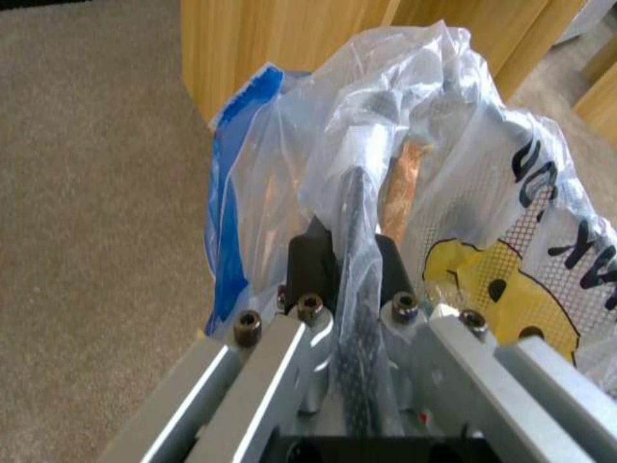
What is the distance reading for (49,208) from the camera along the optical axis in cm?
47.5

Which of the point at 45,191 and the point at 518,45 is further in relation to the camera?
the point at 518,45

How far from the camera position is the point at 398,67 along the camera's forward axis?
13.1 centimetres

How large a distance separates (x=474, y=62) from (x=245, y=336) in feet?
0.475

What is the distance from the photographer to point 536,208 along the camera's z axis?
0.191 meters

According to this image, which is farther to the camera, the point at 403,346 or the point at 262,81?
the point at 262,81

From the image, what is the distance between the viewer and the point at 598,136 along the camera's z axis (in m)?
1.119

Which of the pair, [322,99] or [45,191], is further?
[45,191]

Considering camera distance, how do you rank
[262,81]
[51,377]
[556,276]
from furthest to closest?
[51,377]
[556,276]
[262,81]

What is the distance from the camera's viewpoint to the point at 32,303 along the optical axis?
0.420 metres

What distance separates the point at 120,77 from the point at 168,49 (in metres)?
0.117

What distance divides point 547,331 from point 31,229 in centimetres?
62.0

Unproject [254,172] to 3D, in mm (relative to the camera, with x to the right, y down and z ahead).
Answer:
(-24, -21, 150)

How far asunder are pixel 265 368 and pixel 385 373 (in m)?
0.039

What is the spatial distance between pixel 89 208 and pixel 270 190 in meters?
0.477

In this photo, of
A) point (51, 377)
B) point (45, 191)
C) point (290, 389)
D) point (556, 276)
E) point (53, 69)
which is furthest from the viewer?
point (53, 69)

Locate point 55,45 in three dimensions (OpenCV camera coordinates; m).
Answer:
(-0.482, -0.268, 0.598)

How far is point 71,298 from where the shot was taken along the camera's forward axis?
43.5 cm

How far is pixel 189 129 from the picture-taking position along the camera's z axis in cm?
60.6

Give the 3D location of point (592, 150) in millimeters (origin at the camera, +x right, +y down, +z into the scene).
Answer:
(989, -209, 1056)

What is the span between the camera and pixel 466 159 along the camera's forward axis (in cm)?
18.2

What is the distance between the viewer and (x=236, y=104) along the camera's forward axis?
16.4 cm

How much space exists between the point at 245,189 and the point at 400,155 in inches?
3.18
